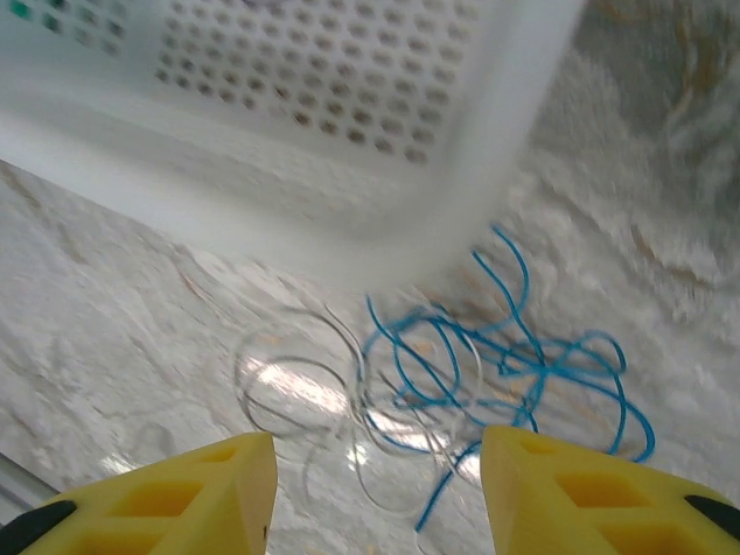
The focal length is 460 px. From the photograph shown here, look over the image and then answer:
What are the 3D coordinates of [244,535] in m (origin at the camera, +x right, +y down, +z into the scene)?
(-0.021, 0.043, 0.075)

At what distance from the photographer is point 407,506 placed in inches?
9.12

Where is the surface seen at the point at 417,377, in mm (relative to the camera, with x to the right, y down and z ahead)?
(23, 49, 226)

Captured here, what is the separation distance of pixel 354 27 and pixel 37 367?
307 mm

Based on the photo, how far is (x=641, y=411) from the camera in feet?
0.63

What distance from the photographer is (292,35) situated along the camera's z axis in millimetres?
228

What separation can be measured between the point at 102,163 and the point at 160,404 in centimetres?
18.3

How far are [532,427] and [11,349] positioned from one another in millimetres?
353

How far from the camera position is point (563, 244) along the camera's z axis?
0.654 ft

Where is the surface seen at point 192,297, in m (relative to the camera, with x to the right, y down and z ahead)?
(-0.105, 0.012, 0.269)

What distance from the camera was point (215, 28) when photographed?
0.24 metres

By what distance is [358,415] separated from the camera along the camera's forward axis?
23.8 centimetres

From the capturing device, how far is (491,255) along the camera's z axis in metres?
0.21

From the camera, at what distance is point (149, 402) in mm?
285

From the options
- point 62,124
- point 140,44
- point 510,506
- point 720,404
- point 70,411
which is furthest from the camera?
point 70,411

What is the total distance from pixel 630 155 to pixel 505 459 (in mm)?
162

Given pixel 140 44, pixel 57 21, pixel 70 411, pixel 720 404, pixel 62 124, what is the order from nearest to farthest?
1. pixel 62 124
2. pixel 720 404
3. pixel 57 21
4. pixel 140 44
5. pixel 70 411

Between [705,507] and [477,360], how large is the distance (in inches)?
6.12

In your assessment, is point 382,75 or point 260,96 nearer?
point 382,75

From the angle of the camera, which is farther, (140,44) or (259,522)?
(140,44)

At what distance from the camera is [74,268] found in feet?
0.98

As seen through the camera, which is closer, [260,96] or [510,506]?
[510,506]

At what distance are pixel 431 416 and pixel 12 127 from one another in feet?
0.68
